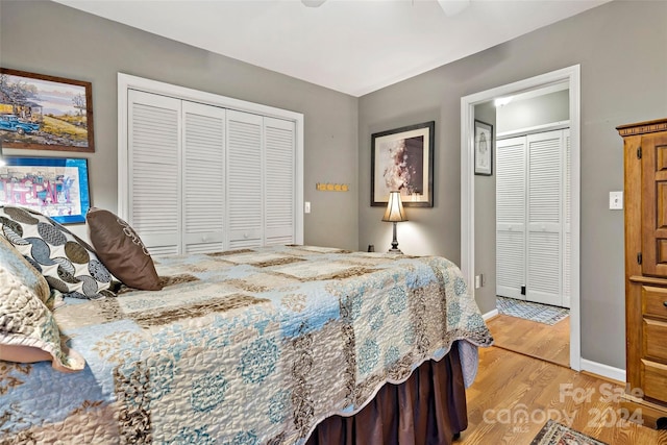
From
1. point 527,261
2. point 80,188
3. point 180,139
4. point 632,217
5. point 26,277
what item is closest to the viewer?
point 26,277

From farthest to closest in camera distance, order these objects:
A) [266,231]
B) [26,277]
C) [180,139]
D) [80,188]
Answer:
[266,231] → [180,139] → [80,188] → [26,277]

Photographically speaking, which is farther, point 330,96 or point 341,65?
point 330,96

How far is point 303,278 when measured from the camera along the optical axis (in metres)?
1.35

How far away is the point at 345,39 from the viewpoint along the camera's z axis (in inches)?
110

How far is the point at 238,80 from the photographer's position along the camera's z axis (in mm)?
3160

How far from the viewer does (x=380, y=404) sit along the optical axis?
1.34 m

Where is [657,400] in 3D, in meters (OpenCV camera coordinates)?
(1.65, 0.91, 1.73)

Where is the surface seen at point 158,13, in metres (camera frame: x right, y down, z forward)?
(-1.24, -1.48, 2.41)

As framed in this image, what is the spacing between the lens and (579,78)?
2402 millimetres

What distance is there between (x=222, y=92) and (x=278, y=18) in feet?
2.90

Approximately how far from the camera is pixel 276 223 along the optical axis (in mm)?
3482

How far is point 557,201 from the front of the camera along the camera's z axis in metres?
3.92

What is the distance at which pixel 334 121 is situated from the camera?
3943mm

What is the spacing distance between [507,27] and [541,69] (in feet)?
1.36

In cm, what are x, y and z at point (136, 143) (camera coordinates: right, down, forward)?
(-152, -61, 262)

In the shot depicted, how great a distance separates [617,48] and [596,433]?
2.34 m

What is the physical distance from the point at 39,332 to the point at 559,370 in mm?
2926

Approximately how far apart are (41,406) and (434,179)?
10.7 feet

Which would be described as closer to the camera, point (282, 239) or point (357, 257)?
point (357, 257)

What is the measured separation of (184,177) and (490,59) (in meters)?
2.79

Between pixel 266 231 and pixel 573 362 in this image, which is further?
pixel 266 231

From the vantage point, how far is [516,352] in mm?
2732
